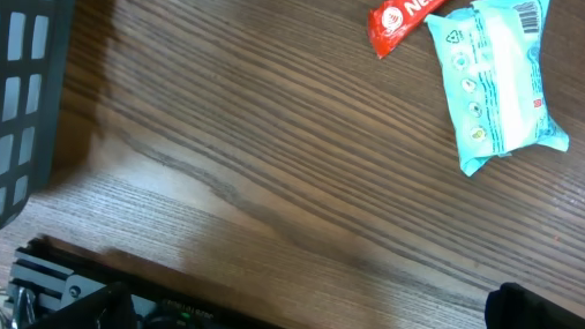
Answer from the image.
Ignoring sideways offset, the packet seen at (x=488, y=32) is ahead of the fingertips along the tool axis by 19.0 centimeters.
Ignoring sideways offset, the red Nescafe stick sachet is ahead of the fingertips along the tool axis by 21.9 centimeters.
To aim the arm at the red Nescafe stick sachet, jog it 6.1 centimeters right and 5.4 centimeters up.
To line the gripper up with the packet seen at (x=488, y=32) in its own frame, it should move 11.4 centimeters right and 4.5 centimeters up.
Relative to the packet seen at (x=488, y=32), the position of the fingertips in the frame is lower.
